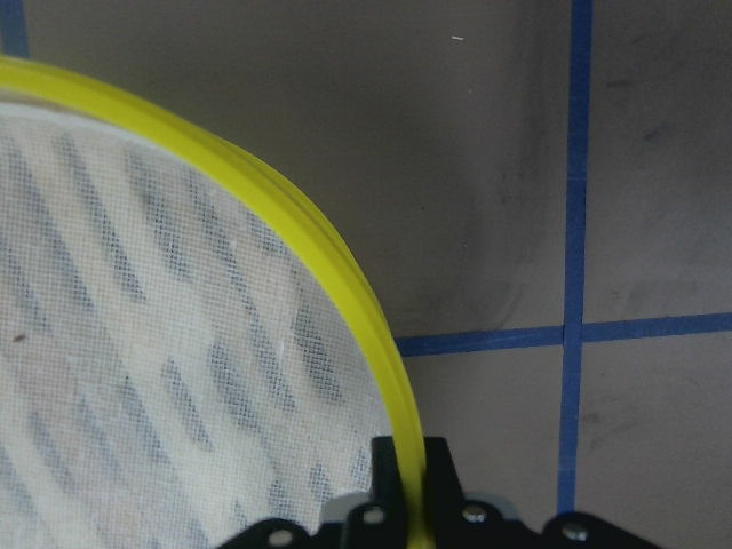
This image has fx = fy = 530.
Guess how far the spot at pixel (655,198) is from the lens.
25.7cm from the camera.
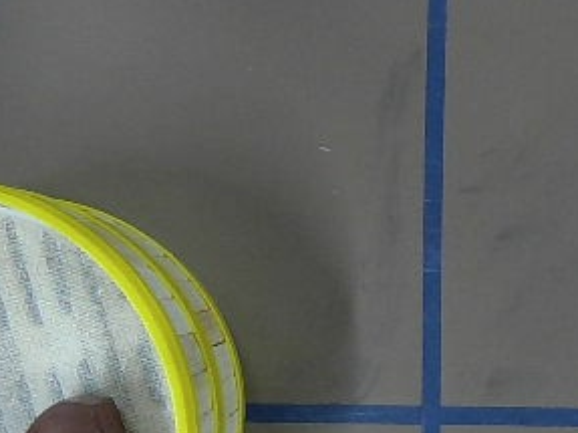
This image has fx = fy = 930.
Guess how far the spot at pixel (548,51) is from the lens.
48.5cm from the camera.
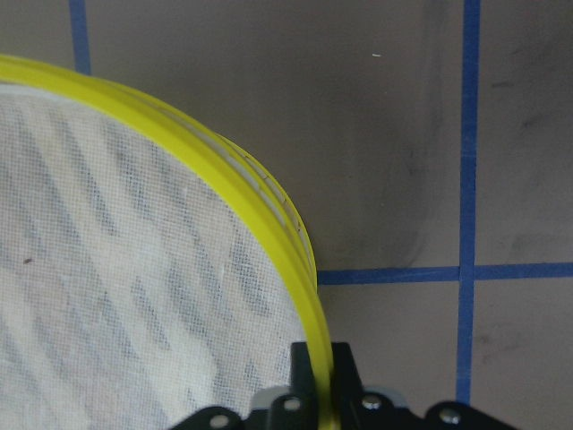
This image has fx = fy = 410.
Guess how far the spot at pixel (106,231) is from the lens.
15.4cm from the camera.
